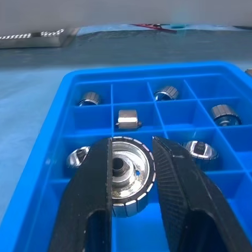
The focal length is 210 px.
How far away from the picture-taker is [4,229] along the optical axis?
0.11 metres

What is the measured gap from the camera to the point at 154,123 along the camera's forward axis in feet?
0.80

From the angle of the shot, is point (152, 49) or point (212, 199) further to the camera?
point (152, 49)

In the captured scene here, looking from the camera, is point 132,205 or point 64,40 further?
point 64,40

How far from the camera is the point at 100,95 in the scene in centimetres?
29.2

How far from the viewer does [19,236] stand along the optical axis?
114 mm

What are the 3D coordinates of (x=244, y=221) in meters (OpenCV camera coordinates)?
(0.088, 0.072, 0.162)

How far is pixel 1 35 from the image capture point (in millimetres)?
629

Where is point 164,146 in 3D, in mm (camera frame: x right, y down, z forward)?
(16, 9, 91)

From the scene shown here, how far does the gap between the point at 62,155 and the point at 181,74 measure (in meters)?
0.20

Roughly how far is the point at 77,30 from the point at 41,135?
60.5 centimetres

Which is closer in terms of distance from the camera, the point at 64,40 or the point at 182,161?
the point at 182,161

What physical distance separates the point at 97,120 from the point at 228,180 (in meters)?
0.15

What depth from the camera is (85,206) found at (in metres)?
0.06

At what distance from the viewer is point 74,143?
210 millimetres

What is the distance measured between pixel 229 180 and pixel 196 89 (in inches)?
6.25

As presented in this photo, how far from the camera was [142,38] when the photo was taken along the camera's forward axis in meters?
0.62
